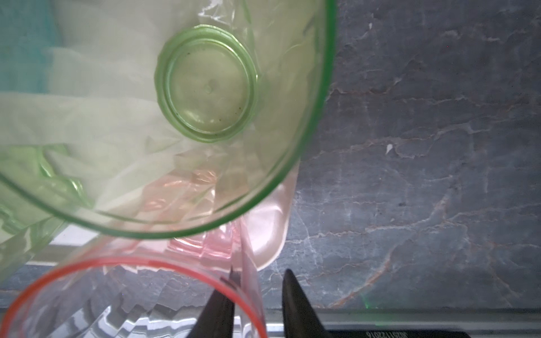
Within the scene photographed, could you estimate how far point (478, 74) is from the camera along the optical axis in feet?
0.45

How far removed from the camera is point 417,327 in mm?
197

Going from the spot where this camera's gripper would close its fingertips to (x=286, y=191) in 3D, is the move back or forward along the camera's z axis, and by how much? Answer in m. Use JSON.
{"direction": "forward", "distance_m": 0.048}

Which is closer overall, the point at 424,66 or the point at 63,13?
the point at 63,13

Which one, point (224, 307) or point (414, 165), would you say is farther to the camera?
point (414, 165)

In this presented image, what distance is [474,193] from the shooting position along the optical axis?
0.535ft

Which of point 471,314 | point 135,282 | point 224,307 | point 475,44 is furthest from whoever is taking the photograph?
point 471,314

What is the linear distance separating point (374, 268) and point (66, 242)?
0.26 metres

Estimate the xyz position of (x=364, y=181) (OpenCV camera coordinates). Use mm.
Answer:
(86, 9, 153)

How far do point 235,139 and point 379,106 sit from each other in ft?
0.35

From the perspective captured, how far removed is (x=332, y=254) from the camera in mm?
170

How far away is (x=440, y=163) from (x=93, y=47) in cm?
25.8

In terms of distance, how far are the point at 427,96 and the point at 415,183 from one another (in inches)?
2.53

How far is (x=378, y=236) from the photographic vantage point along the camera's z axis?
168mm

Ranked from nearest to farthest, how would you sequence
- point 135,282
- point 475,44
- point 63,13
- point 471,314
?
1. point 63,13
2. point 475,44
3. point 135,282
4. point 471,314

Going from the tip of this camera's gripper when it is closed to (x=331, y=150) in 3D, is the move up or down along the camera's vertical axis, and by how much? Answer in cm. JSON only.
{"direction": "up", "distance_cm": 6.4}

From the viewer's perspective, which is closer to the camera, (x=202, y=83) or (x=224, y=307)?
(x=224, y=307)

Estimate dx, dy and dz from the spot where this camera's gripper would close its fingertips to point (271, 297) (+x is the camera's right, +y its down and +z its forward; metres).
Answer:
(0.014, 0.063, 0.084)

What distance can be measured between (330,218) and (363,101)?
0.09 metres

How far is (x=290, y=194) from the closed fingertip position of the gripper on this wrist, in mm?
61

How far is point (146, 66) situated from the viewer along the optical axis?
119 millimetres

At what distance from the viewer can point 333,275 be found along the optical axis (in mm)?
176

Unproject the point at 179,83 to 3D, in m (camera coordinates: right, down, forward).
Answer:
(-0.051, -0.052, 0.123)

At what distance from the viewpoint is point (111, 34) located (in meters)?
0.11

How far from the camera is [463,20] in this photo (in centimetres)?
12.7

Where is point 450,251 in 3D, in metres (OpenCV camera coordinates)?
(0.180, 0.072, 0.178)

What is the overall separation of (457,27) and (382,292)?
0.695 ft
